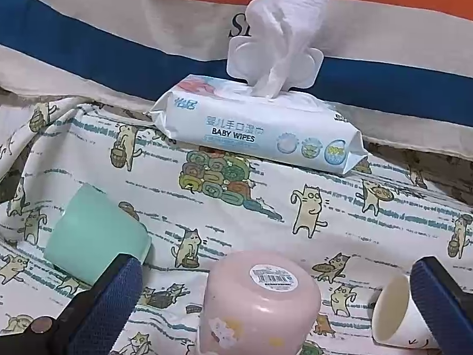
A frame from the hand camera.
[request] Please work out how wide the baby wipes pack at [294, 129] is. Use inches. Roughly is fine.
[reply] 2 in
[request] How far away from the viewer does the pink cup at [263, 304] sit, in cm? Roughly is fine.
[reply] 19 cm
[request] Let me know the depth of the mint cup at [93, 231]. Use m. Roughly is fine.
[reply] 0.25 m
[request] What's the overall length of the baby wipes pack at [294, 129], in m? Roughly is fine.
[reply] 0.20 m
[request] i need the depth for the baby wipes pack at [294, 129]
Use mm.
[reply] 300 mm
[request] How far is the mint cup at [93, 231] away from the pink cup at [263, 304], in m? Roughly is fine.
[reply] 0.17 m
